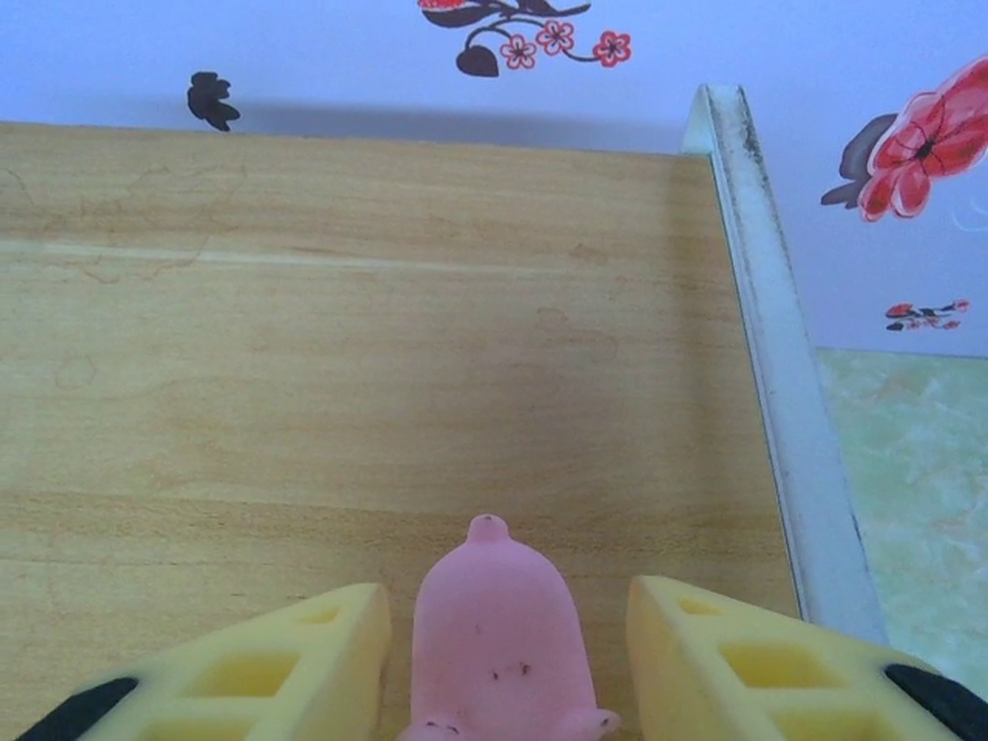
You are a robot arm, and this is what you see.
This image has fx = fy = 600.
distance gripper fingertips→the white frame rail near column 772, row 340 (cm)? 7.8 centimetres
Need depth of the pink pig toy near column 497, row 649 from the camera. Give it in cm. 9.1 centimetres
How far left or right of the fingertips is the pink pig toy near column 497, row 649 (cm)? 0.2 centimetres to the left
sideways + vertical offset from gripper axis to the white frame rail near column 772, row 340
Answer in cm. 5.6 centimetres to the right, then 2.5 centimetres up
